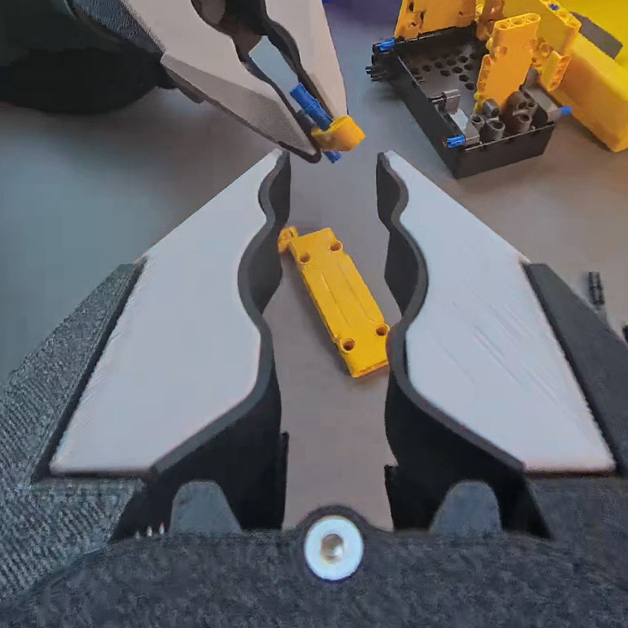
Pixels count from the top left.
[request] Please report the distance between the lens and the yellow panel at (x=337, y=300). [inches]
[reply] ~9.4in
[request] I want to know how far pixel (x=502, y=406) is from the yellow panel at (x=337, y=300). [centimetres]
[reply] ~16.9cm
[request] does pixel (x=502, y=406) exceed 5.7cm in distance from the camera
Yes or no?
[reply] yes
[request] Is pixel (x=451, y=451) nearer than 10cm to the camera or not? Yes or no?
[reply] yes
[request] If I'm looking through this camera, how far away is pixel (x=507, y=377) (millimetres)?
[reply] ~76mm
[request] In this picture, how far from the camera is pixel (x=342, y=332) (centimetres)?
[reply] ~23.3cm
